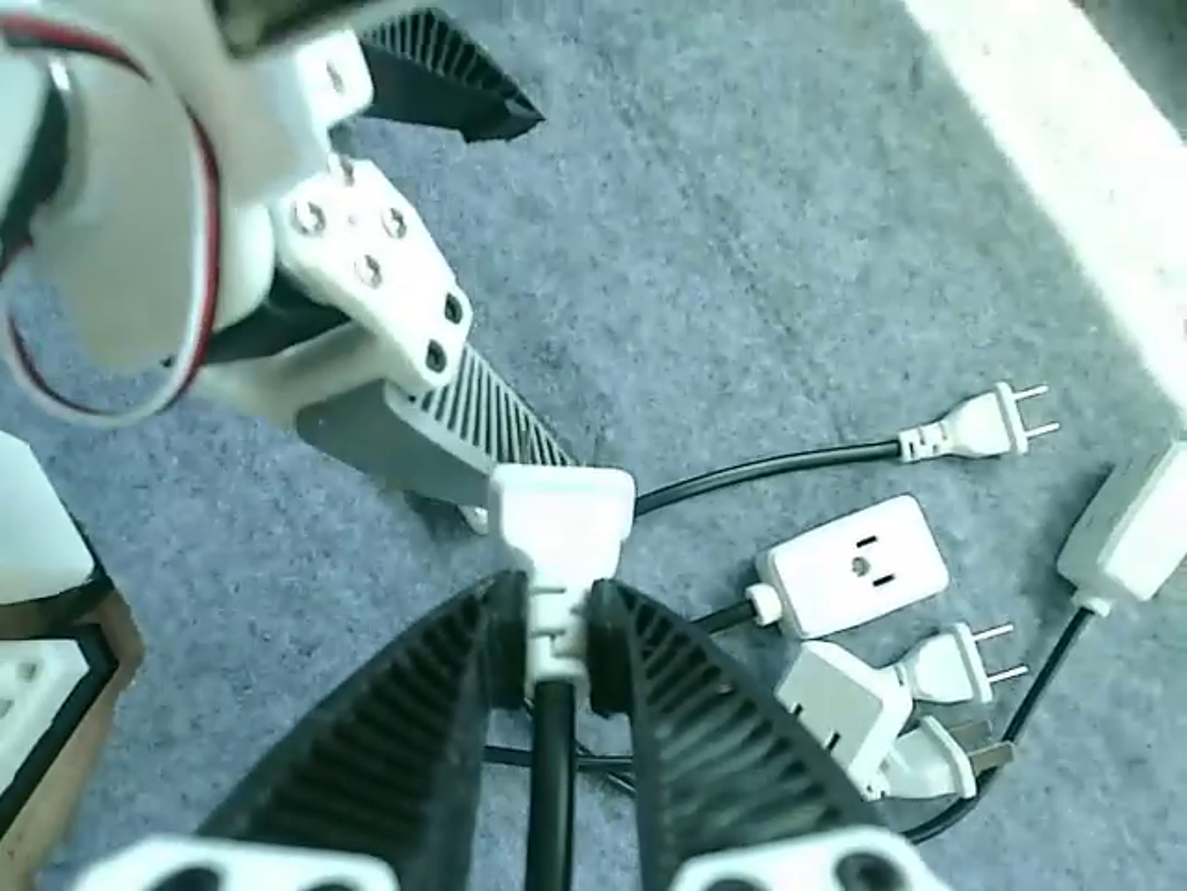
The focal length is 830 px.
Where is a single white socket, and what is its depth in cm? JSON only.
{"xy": [844, 565], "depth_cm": 24.5}
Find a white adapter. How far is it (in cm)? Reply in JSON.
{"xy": [1130, 531], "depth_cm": 25.7}
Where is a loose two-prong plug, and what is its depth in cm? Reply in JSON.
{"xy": [967, 431], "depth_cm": 27.3}
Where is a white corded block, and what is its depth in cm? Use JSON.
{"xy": [559, 531], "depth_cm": 12.9}
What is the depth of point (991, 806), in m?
0.255
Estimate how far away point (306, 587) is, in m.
0.239
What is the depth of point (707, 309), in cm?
27.9
